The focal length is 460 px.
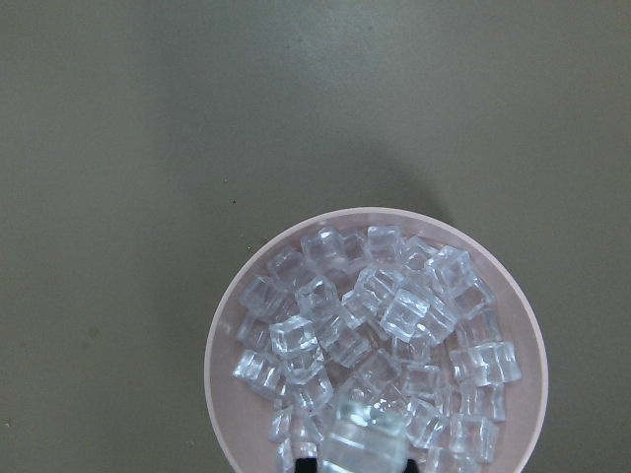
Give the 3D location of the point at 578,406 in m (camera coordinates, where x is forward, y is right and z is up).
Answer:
(0.349, 0.201, -0.132)

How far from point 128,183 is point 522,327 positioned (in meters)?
0.31

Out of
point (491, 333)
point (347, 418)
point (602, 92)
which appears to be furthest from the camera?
point (602, 92)

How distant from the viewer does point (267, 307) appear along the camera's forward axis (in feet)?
0.97

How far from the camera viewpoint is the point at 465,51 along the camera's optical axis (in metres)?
0.35

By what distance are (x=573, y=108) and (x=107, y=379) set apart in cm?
43.0

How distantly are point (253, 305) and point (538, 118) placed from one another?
0.26 metres

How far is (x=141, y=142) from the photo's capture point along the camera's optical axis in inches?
14.73

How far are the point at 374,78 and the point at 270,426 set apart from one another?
27.0 centimetres

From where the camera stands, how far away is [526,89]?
1.144 feet

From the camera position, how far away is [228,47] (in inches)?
14.45

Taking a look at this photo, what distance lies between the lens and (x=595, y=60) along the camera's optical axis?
34.4 centimetres

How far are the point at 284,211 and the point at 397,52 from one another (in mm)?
153

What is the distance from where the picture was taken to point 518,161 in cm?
35.0

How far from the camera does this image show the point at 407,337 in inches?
11.55

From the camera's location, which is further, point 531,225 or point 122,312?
point 122,312

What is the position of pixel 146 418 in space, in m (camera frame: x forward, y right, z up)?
(0.378, -0.141, -0.152)

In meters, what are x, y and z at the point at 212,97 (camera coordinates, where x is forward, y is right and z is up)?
(0.369, -0.084, 0.112)

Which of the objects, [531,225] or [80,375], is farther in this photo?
[80,375]

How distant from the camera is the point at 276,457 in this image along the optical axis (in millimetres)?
306

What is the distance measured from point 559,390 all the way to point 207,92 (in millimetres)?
363

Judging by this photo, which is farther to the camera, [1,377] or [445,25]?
[1,377]

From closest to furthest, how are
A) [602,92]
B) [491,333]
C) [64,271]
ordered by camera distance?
[491,333] < [602,92] < [64,271]
